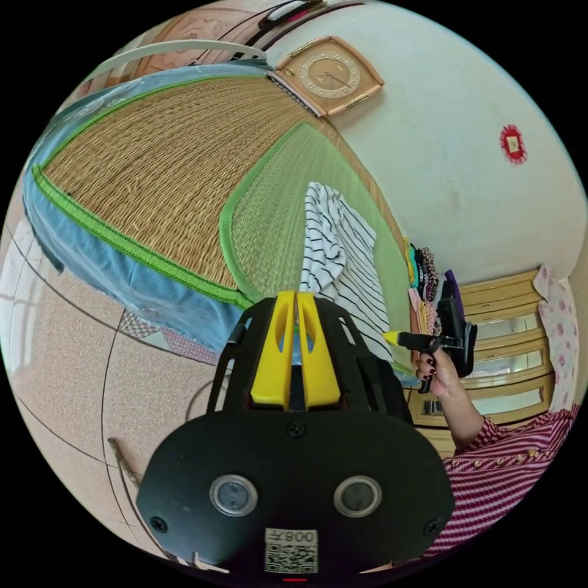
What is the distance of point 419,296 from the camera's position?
2.830 feet

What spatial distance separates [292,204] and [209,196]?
145 mm

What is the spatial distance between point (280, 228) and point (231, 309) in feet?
0.455

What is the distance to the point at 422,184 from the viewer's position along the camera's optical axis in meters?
0.699

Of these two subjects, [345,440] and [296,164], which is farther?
[296,164]

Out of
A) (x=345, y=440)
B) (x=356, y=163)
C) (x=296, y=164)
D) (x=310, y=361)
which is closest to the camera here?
(x=345, y=440)

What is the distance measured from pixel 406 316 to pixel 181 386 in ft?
3.429

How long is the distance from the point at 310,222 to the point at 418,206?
3.399 ft

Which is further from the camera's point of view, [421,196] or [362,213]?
[421,196]

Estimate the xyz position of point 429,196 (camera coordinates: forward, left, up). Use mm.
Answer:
(744, -810, 620)

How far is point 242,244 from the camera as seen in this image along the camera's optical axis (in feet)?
0.606

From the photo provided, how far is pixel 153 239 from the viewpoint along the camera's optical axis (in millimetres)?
119

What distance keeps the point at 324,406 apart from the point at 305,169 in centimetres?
42.4

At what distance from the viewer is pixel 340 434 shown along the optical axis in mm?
44

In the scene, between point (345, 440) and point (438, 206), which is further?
point (438, 206)

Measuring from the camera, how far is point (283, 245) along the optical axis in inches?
9.26

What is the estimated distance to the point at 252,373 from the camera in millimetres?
69

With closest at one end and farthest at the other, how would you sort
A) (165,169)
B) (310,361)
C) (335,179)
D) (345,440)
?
(345,440)
(310,361)
(165,169)
(335,179)

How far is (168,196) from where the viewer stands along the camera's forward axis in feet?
0.431

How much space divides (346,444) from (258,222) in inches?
9.12

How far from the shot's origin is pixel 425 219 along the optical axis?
2.932ft

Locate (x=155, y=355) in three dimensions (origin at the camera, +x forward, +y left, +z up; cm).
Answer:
(46.8, 50.0, -20.1)

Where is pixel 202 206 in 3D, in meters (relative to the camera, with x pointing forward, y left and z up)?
(0.159, 0.105, 0.104)
